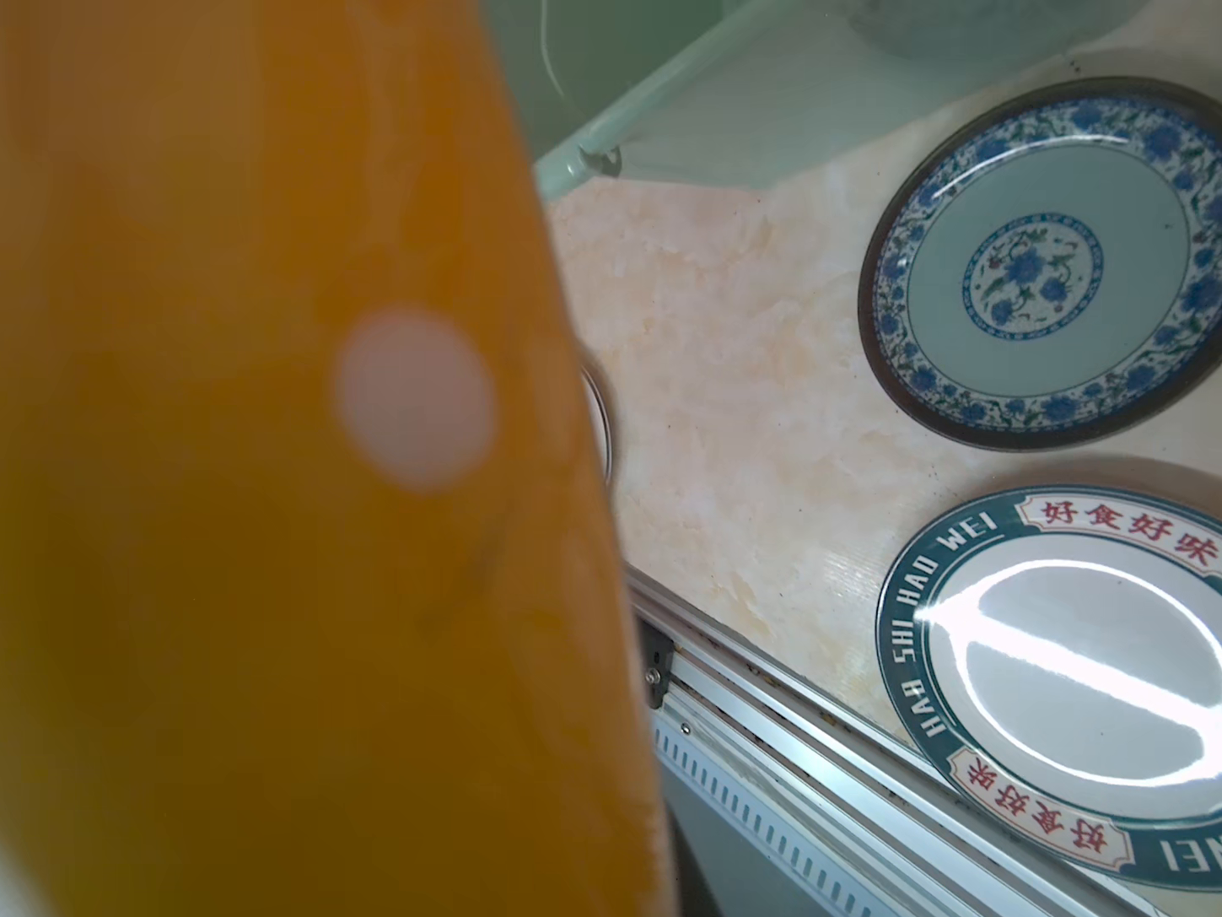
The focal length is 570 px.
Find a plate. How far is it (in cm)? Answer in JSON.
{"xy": [1075, 247], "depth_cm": 25.9}
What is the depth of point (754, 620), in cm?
43.5
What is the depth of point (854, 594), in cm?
37.0
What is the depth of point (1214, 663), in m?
0.246
